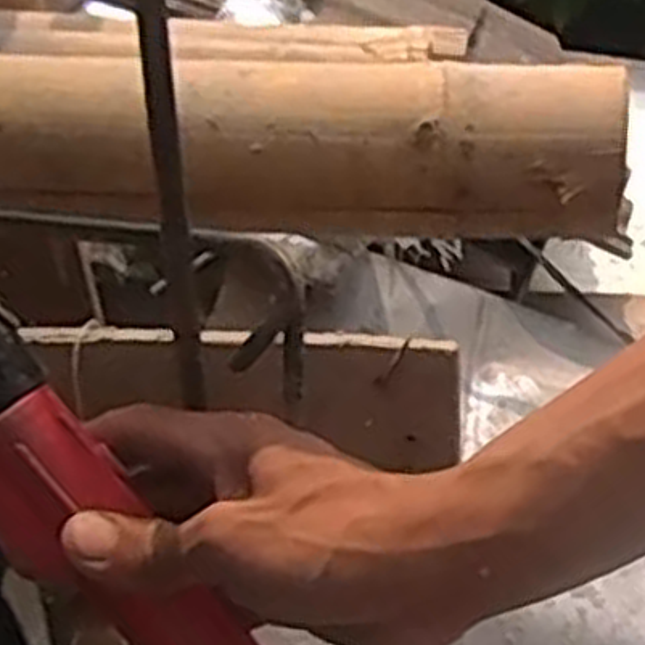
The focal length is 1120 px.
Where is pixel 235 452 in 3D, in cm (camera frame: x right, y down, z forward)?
(-2.7, 4.1, 35.6)

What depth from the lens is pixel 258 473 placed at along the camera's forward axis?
343 mm

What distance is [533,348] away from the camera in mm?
1543

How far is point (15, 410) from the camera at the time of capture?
357 millimetres

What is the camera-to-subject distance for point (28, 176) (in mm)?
710

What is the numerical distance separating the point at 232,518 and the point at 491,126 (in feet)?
1.31

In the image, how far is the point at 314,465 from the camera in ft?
1.12

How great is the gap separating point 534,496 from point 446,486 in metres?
0.03

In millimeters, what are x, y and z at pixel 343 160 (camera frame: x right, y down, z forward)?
(14, -93, 682)

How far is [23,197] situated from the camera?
0.71 m

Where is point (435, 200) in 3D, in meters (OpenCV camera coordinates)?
(0.067, -0.071, 0.677)

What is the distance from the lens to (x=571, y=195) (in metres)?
0.66

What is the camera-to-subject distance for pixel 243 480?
353 mm

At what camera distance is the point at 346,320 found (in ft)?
4.86
